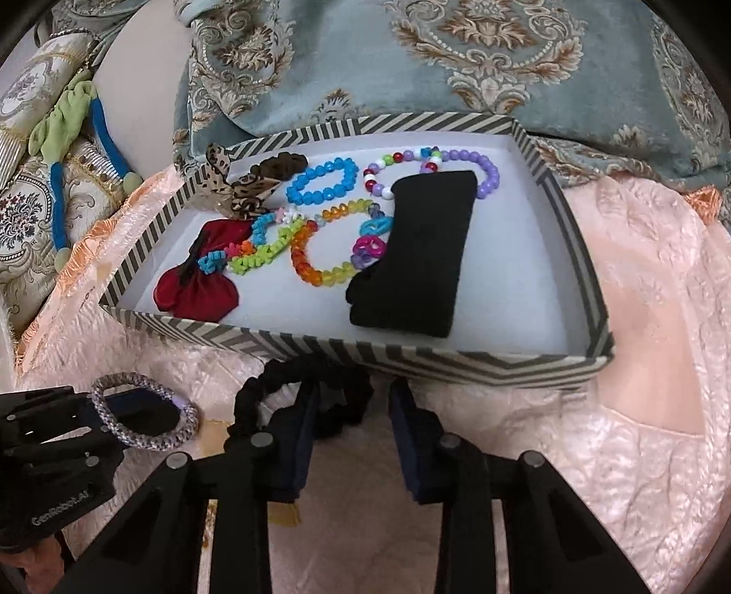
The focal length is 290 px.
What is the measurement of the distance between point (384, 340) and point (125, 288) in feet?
0.765

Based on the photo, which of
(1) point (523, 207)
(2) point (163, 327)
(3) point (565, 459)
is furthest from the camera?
(1) point (523, 207)

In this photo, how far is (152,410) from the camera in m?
0.115

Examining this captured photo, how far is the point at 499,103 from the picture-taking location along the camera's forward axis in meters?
0.212

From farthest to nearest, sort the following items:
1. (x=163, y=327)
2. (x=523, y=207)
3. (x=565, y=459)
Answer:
(x=523, y=207), (x=163, y=327), (x=565, y=459)

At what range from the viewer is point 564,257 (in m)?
0.125

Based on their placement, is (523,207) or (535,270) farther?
(523,207)

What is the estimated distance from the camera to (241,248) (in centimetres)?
18.8

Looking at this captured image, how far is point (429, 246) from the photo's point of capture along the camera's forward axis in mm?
125

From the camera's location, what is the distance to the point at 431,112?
215 mm

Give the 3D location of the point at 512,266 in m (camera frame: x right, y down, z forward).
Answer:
(0.084, -0.018, 0.147)

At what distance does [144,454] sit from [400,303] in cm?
16.9

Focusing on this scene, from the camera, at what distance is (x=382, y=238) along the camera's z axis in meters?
0.177

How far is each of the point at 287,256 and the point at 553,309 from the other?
16.6cm

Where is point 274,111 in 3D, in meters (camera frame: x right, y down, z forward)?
(-0.115, -0.248, 0.305)

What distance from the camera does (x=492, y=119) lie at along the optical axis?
0.203 metres

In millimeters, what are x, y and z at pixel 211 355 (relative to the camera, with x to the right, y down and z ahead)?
(-91, 34, 148)

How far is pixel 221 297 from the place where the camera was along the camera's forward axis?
6.58 inches

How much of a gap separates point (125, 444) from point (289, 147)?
29.9cm

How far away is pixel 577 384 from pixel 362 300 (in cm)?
10.5

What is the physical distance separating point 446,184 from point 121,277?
269 millimetres

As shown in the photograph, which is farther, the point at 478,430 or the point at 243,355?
the point at 243,355

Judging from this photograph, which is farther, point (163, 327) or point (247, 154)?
point (247, 154)
